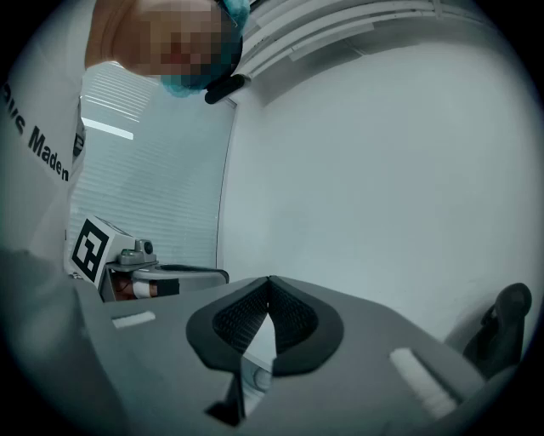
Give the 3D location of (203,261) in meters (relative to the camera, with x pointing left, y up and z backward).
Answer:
(0.365, -0.240, -0.609)

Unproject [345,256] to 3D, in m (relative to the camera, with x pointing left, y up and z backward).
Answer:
(-0.327, -0.182, -0.519)

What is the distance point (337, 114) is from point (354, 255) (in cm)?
82.7

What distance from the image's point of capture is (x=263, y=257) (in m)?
0.810

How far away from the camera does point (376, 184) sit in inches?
18.85

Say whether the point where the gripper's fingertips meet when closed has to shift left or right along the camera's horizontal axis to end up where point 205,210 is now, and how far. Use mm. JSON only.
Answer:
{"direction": "left", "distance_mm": 363}

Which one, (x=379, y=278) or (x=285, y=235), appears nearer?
(x=379, y=278)

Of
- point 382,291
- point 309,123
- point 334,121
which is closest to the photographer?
point 382,291

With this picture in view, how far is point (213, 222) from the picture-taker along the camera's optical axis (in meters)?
0.682

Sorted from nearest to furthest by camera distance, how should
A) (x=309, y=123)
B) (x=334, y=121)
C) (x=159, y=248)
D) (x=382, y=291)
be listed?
(x=382, y=291), (x=159, y=248), (x=334, y=121), (x=309, y=123)

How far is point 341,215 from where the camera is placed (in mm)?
563

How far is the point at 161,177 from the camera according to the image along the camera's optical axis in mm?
505

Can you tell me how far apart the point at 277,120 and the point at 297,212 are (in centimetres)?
84.0

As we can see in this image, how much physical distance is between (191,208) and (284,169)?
609mm

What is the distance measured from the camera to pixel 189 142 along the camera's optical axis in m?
0.618

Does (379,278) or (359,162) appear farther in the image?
(359,162)

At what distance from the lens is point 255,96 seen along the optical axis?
1.110m

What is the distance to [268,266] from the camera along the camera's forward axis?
76.9cm

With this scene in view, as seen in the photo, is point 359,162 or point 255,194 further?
point 255,194

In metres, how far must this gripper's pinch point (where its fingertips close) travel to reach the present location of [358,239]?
0.550

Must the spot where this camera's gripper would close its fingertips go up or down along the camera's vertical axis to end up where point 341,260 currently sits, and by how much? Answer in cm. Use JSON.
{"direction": "down", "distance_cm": 14.7}

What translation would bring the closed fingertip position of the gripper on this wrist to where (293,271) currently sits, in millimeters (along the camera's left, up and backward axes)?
(-121, -246, -556)

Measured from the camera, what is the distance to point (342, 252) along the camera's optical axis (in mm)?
532

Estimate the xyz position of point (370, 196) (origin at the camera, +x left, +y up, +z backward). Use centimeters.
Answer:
(-43.5, 8.9, -49.1)

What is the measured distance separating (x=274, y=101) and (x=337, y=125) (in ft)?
2.659

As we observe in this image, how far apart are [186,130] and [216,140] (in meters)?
0.202

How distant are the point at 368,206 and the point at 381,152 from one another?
10.99 inches
